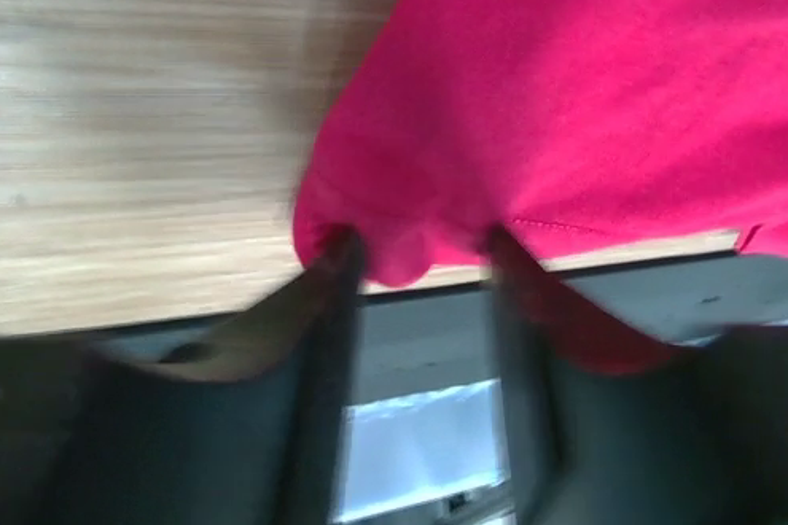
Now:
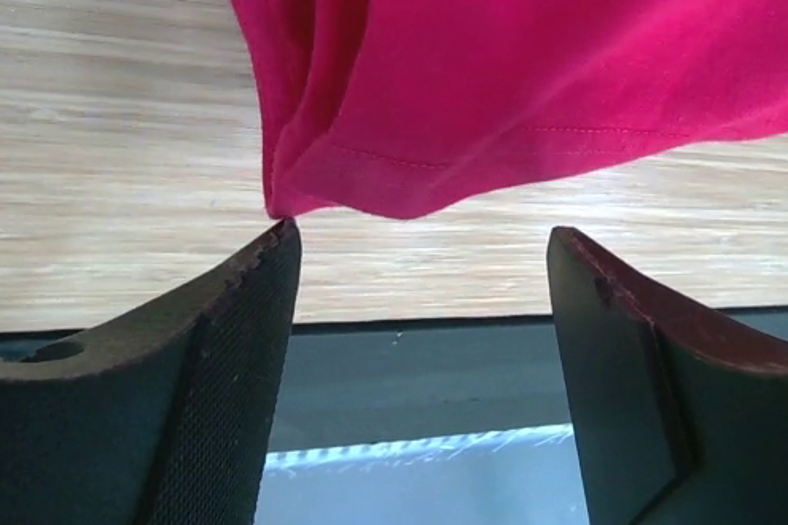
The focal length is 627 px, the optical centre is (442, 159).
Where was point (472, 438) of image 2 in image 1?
[427, 396]
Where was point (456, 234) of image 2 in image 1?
hidden
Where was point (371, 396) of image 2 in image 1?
hidden
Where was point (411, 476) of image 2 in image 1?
[369, 429]
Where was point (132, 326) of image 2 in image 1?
on the gripper
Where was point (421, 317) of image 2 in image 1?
hidden
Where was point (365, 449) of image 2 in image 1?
hidden
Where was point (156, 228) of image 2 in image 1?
out of view
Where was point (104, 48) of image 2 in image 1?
out of view
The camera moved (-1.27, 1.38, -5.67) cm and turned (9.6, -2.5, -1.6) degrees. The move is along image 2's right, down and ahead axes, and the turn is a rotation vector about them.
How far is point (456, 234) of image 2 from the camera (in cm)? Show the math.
Match in image 1: hidden, so can't triangulate
Estimated depth ≈ 21.7 cm
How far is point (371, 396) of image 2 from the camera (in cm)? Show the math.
Match in image 1: hidden, so can't triangulate
Estimated depth ≈ 28.7 cm
